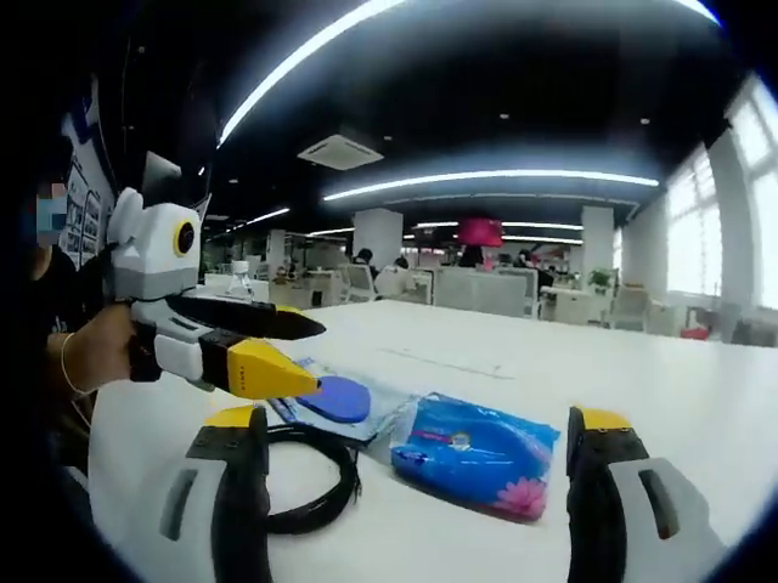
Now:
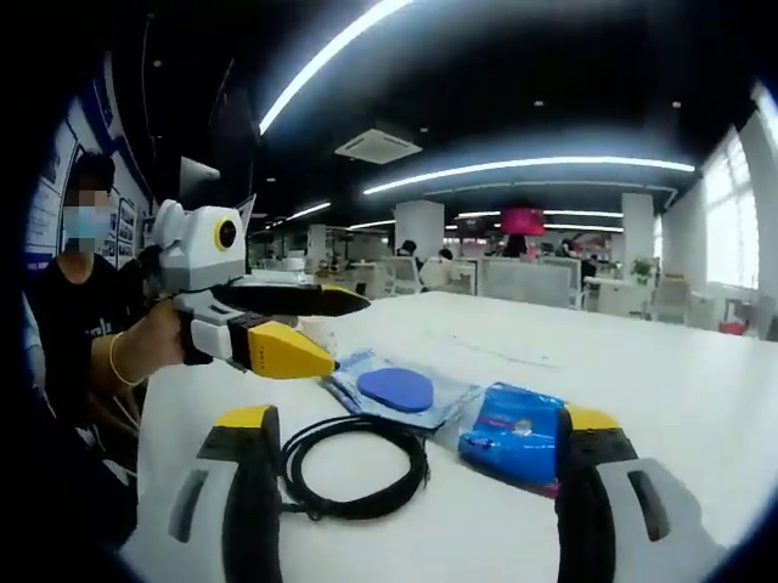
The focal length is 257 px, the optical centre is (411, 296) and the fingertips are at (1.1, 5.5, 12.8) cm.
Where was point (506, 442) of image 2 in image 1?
[441, 457]
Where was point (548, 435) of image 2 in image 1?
[488, 450]
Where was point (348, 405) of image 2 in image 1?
[283, 413]
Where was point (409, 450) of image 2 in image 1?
[339, 461]
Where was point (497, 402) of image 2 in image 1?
[431, 414]
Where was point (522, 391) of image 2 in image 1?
[458, 402]
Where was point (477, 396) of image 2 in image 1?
[411, 407]
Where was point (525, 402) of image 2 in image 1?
[462, 414]
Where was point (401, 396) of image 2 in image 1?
[337, 406]
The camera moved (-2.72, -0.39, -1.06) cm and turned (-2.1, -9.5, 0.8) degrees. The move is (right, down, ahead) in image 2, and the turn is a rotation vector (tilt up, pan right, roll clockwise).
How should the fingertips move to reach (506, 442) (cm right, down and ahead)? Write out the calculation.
In image 1: (441, 457)
Lens distortion: too large to triangulate
Estimated depth: about 18.6 cm
Right of the camera: about 8.3 cm
Down from the camera: about 12.8 cm
From the fingertips = (right, down, depth) - fingertips = (8.3, 12.8, 18.6) - (1.1, 5.5, 12.8) = (7.2, 7.3, 5.8) cm
Between the fingers? no
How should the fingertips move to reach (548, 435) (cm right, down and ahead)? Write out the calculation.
In image 1: (488, 450)
Lens distortion: too large to triangulate
Estimated depth: about 17.4 cm
Right of the camera: about 11.9 cm
Down from the camera: about 12.0 cm
From the fingertips = (right, down, depth) - fingertips = (11.9, 12.0, 17.4) - (1.1, 5.5, 12.8) = (10.8, 6.5, 4.6) cm
Between the fingers? no
